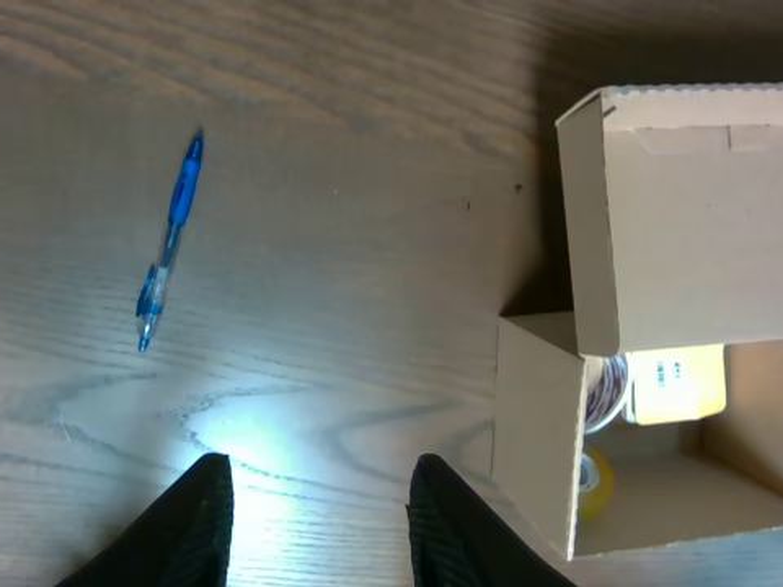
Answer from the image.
1. Q: lateral offset of the container at (x=532, y=410) from the end effector's fingertips.
A: 14.4 cm right
B: 14.4 cm left
A
2. Along the approach vector, what's the offset from the TCP to the container at (x=532, y=410)?
A: 21.2 cm
B: 34.0 cm
C: 13.3 cm
D: 54.4 cm
A
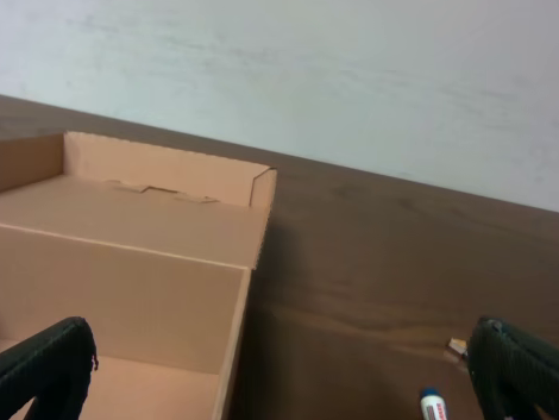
3. Q: lateral offset of the container at (x=105, y=268) from the end effector's fingertips.
A: 10.6 cm right
B: 10.6 cm left
B
4. Along the approach vector, what's the offset from the TCP to the container at (x=105, y=268)?
A: 12.4 cm
B: 6.8 cm
C: 41.7 cm
D: 22.8 cm
A
